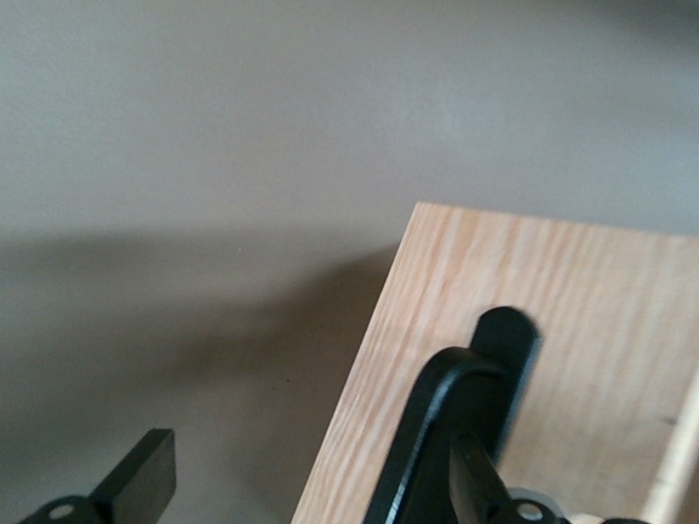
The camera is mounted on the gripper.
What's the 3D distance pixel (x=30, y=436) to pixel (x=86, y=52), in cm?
26
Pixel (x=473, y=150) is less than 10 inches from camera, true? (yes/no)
no
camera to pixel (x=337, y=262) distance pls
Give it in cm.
44
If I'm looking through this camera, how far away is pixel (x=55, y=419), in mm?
329
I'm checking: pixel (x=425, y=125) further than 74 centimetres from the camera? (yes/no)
no
